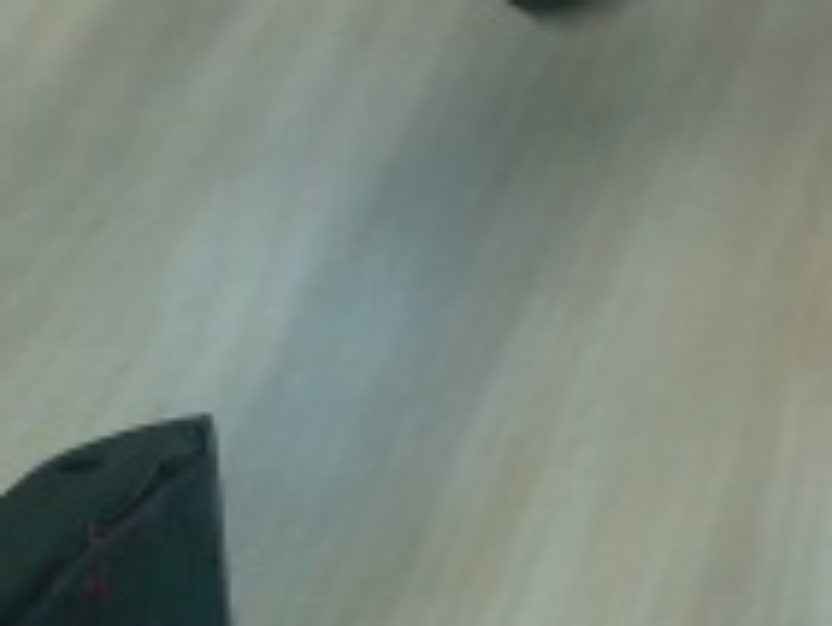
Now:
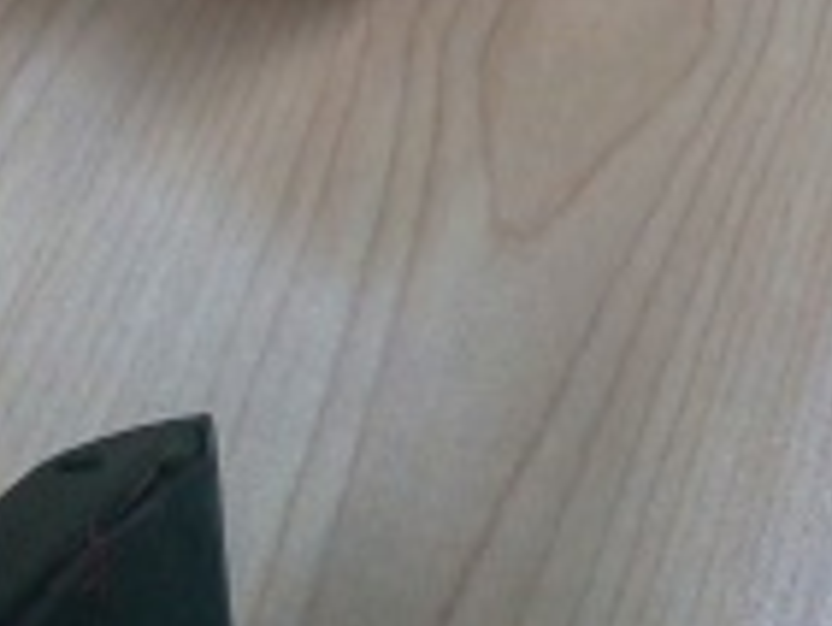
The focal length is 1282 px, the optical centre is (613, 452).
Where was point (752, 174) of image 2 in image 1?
out of view
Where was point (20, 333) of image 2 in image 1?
[613, 501]
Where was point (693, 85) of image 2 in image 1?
out of view
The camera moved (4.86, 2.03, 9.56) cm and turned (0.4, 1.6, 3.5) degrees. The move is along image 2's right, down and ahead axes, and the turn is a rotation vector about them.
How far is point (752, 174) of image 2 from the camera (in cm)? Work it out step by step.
In image 1: out of view, so can't triangulate
Depth ≈ 12.7 cm
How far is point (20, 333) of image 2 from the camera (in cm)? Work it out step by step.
In image 1: (613, 501)
Lens distortion: small
Without the rotation = (613, 501) rotated by (-0.4, -1.6, -3.5) degrees = (580, 511)
Shift in x = 580 − 20 = 560 px
Pixels from centre = 580 − 613 = -33 px
Depth = (focal length × move right − pixels from centre × move ahead) / shift = (1282 × 4.86 − (-33) × 9.56) / 560 = (6230.52 − (-315.48)) / 560 = 6546 / 560 = 11.7 cm
